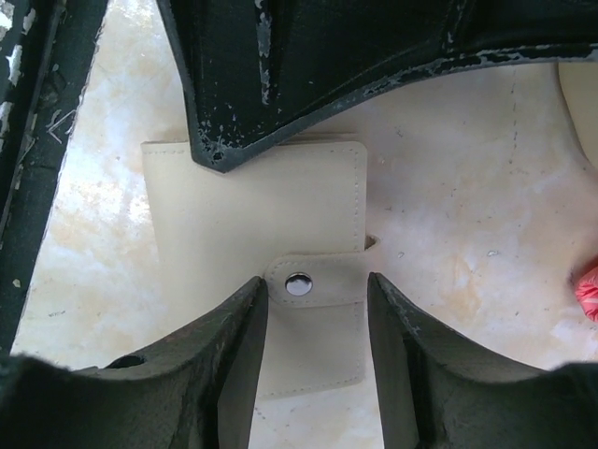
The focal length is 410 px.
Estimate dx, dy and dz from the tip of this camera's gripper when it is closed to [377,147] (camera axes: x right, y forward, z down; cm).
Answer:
(2.4, 0.9, -5.2)

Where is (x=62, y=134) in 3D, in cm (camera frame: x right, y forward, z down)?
(-8.0, 14.2, -3.1)

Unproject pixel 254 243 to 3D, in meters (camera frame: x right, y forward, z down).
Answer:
(-0.015, 0.143, 0.007)

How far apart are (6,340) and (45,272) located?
3.4 centimetres

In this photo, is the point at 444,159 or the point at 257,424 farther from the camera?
the point at 257,424

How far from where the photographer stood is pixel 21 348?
0.534ft

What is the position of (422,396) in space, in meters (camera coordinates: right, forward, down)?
(0.020, 0.065, 0.028)

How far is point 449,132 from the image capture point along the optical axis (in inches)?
6.32

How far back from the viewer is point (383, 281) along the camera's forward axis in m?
0.131

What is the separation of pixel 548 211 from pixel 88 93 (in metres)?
0.195

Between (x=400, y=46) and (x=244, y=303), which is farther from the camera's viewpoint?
(x=244, y=303)

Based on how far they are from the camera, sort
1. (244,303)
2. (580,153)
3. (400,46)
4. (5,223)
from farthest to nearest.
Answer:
(580,153) → (5,223) → (244,303) → (400,46)

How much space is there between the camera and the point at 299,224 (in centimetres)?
14.1

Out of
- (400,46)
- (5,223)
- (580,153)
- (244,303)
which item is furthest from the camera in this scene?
(580,153)

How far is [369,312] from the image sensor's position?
0.460ft

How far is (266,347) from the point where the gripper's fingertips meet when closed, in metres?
0.034

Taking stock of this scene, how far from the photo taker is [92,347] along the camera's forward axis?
16.7cm

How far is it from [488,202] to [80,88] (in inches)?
6.45

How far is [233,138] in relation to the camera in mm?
116

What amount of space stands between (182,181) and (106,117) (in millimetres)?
36

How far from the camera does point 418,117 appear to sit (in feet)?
0.514

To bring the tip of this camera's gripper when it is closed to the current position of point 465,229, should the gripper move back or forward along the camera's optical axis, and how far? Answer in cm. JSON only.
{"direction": "forward", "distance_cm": 2.8}

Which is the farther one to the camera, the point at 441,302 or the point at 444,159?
the point at 441,302

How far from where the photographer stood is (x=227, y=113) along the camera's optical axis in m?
0.111

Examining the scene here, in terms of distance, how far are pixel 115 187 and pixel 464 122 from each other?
0.136 meters

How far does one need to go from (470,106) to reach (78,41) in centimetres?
14.2

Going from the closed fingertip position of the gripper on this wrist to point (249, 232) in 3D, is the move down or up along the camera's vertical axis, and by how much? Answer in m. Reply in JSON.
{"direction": "up", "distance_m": 0.019}
